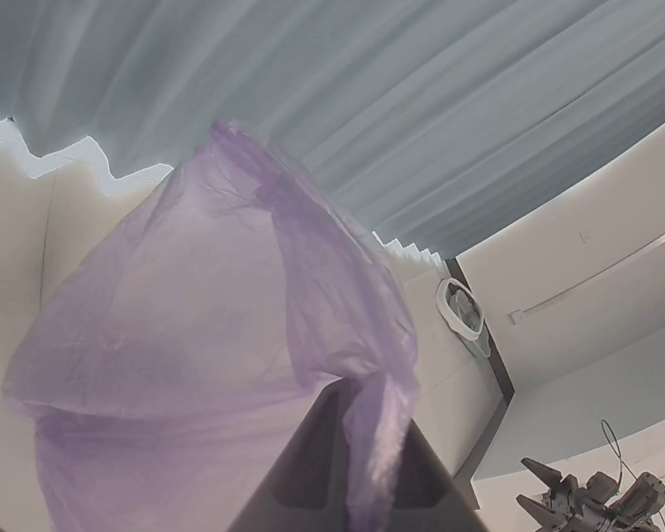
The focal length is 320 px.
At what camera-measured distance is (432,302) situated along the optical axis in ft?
5.734

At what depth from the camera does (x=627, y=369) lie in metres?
1.246

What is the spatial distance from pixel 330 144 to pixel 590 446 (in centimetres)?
132.2

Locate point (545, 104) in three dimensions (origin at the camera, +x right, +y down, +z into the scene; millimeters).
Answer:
(749, -548, 874)

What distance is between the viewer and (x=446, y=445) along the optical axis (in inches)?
47.39

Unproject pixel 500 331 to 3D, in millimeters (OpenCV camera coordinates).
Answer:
(1126, 472, 1988)

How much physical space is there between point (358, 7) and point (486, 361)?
2123 millimetres

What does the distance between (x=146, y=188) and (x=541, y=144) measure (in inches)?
57.21

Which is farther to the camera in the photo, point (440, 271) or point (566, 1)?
point (440, 271)

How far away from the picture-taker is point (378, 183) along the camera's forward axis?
1.074 m

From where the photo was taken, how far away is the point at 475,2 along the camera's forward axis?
1.666ft

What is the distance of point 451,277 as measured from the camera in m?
2.186

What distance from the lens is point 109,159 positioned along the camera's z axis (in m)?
0.638

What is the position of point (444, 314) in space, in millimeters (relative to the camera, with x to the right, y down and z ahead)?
(633, 287, 1750)

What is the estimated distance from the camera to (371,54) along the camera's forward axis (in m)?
0.610

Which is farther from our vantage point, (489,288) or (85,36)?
(489,288)

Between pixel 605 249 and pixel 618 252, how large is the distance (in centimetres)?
8.9

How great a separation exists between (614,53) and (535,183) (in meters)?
0.809

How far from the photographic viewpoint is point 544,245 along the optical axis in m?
1.813

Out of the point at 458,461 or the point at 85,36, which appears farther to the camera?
the point at 458,461

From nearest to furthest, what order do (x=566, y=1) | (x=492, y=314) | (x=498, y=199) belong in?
1. (x=566, y=1)
2. (x=498, y=199)
3. (x=492, y=314)

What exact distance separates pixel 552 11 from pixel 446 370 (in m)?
1.527

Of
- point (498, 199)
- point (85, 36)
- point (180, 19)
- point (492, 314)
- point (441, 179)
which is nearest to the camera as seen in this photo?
point (85, 36)
